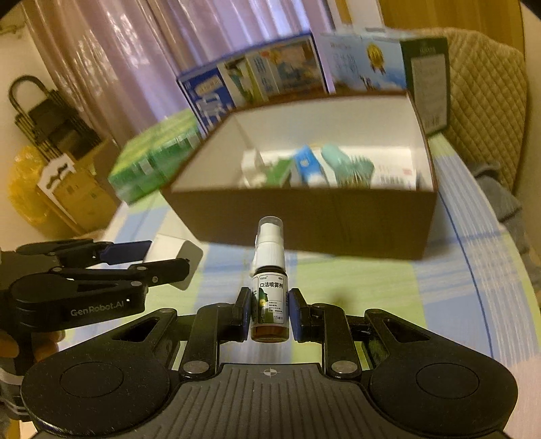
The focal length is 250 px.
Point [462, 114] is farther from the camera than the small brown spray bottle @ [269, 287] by 0.319 metres.
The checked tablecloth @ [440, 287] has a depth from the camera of 0.238 metres.
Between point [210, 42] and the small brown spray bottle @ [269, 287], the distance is 1.478 metres.
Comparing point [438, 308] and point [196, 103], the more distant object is point [196, 103].
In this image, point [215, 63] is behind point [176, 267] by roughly 0.202 metres.
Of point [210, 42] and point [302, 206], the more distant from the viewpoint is point [210, 42].
